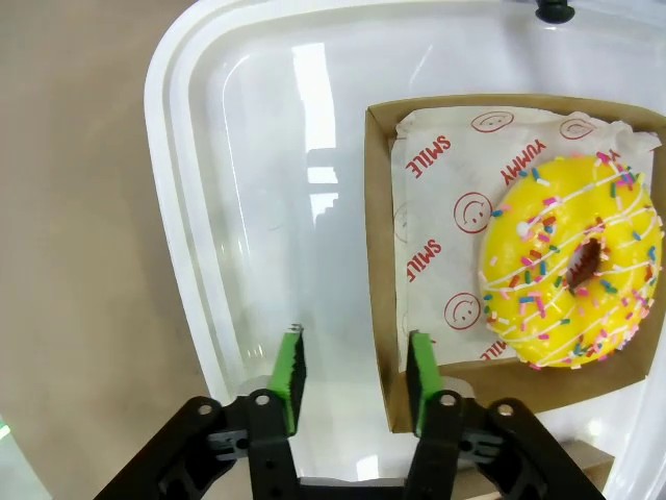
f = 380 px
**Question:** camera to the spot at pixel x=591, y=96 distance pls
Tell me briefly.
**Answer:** The z-distance from the camera to the spot at pixel x=591, y=96 is 0.143 meters.

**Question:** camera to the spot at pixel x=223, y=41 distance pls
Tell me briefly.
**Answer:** The z-distance from the camera to the spot at pixel x=223, y=41 is 0.143 meters.

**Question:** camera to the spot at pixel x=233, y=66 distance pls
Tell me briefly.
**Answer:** The z-distance from the camera to the spot at pixel x=233, y=66 is 0.157 meters.

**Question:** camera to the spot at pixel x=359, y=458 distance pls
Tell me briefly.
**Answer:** The z-distance from the camera to the spot at pixel x=359, y=458 is 0.210 meters.

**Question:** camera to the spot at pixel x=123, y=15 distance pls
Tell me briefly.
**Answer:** The z-distance from the camera to the spot at pixel x=123, y=15 is 0.152 meters.

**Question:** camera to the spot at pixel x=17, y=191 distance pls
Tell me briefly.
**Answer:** The z-distance from the camera to the spot at pixel x=17, y=191 is 0.185 meters.

